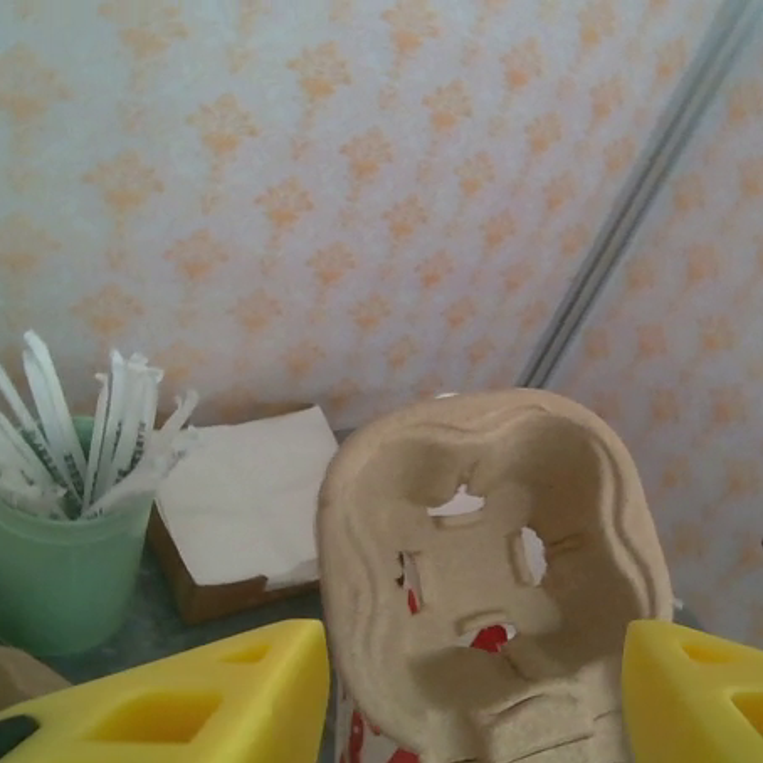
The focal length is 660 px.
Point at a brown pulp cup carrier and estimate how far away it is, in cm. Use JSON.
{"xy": [516, 726], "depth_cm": 18.5}
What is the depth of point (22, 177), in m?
0.49
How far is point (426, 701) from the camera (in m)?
0.19
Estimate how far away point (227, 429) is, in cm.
71.0
